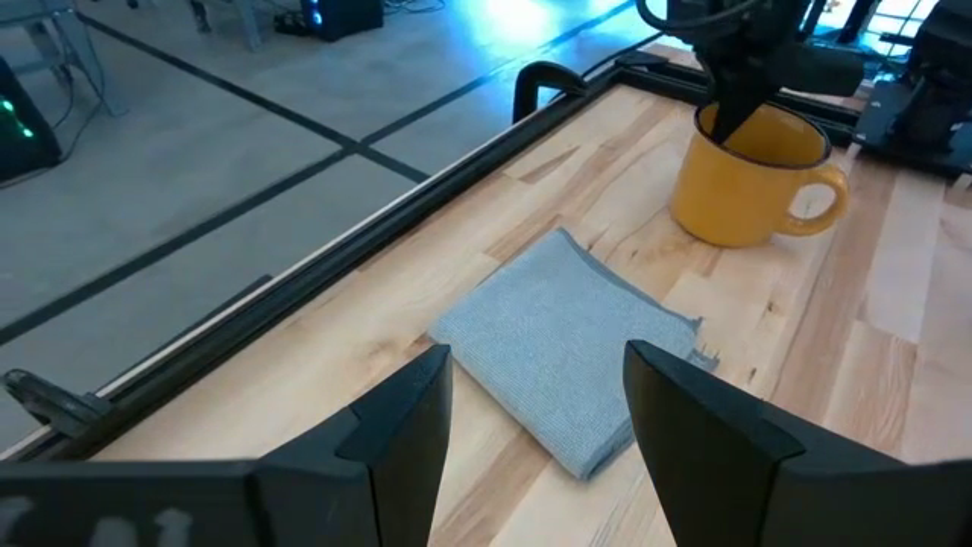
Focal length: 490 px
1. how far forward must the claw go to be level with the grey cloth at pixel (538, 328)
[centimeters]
23.3 cm
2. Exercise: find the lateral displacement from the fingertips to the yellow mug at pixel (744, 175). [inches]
Right 7.8 in
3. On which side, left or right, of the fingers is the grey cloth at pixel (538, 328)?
Right
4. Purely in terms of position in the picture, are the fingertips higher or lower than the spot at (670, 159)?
Lower
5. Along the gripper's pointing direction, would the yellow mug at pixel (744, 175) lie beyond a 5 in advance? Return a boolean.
True
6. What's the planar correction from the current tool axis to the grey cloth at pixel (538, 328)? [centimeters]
Right 2.4 cm / down 10.3 cm
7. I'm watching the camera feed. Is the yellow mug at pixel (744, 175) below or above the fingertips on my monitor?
Above
